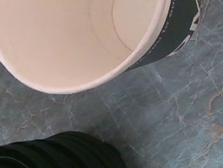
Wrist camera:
Next, the distance between the spot at (28, 100) and the spot at (83, 18). I need it in centimeters.
11.2 cm

Next, the distance between the spot at (49, 37) and the spot at (116, 166). I need it in centimeters.
9.0 cm

Next, the distance between the spot at (101, 166) and the spot at (14, 17). I need it in centimeters.
9.8 cm

How much distance separates the camera from the spot at (83, 18), in centimeters?
19.9 cm

Estimate how far from the lens the spot at (49, 37) is. I need it in centimeters.
16.8 cm

How far back is the spot at (28, 100) relative to the spot at (101, 166), as seen by the camera, in centimeters?
8.2 cm

